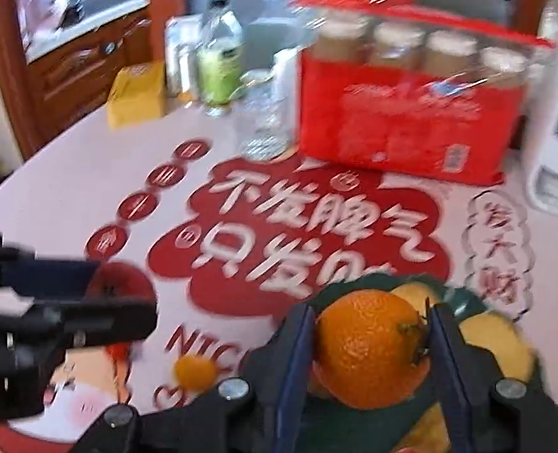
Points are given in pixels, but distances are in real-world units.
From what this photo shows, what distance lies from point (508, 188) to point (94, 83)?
1597 mm

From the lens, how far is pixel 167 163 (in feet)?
1.823

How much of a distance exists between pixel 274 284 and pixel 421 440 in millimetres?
208

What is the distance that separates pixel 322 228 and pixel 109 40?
4.971 feet

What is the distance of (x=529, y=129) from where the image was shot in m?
0.457

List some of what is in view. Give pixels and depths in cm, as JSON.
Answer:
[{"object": "small orange fruit", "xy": [195, 374], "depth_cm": 29.4}]

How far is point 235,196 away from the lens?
0.495m

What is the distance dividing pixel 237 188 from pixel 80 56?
51.14 inches

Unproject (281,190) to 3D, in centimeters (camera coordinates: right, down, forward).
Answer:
(0.3, -4.5, 49.8)

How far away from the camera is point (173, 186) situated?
51.6cm

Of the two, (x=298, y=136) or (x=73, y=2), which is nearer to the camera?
(x=298, y=136)

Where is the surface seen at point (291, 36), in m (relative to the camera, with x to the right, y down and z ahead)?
(0.009, -0.318, 0.610)

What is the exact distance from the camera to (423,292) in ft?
0.999

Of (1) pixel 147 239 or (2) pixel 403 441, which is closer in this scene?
(2) pixel 403 441

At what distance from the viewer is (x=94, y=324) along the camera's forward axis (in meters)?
0.123

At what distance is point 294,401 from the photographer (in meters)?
0.086

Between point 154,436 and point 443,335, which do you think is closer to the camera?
point 154,436

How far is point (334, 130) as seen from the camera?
1.608ft
